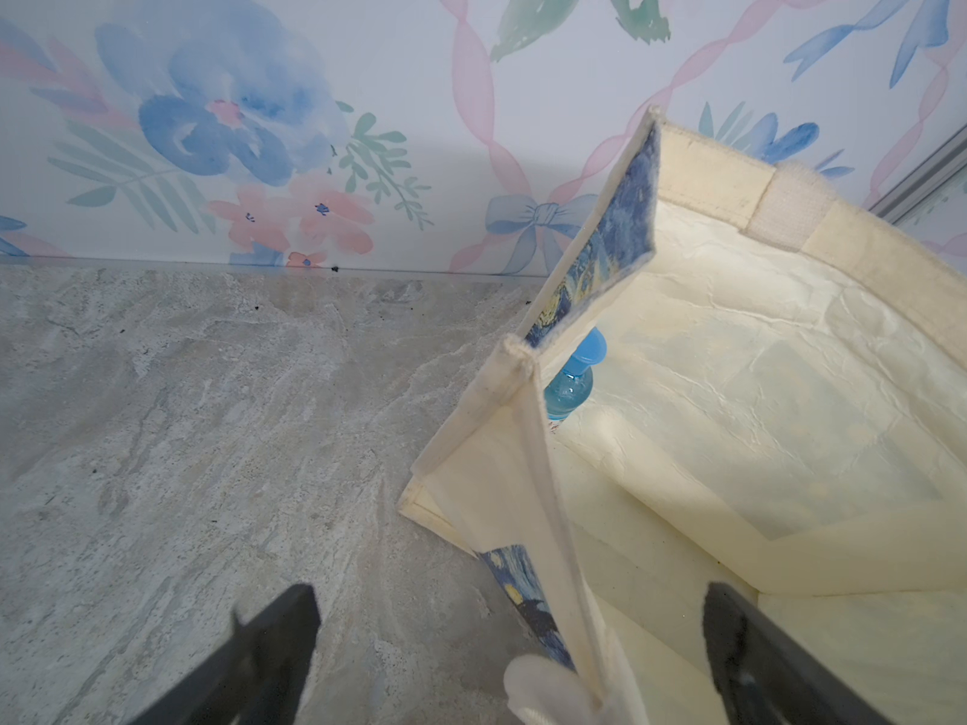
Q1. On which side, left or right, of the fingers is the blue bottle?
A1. Easy: right.

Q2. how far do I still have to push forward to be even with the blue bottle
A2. Looks like 0.185 m.

